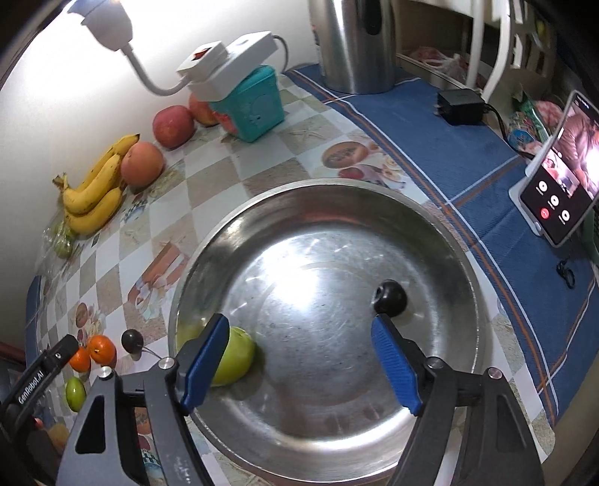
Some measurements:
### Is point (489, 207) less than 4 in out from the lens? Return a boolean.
False

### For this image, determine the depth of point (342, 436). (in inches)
5.2 in

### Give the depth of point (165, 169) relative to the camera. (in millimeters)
298 mm

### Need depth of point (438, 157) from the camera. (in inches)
8.1 in

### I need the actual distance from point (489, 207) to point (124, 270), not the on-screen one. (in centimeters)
43.3 cm

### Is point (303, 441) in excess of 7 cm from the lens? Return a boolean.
True

